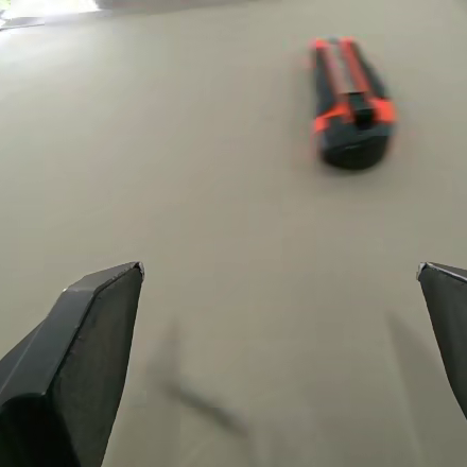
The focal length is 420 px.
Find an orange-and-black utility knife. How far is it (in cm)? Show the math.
Position in the image: (356, 110)
Opposite edges: (317, 103), (391, 102)
Apparent size = √((391 − 317)² + (103 − 102)²) = 74 px
Physical size ≈ 3.5 cm
Distance = focal length × physical size / apparent size = 420 × 3.5 / 74 = 19.9 cm
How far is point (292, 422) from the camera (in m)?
0.112
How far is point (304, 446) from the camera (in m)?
0.107
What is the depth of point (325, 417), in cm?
11.1
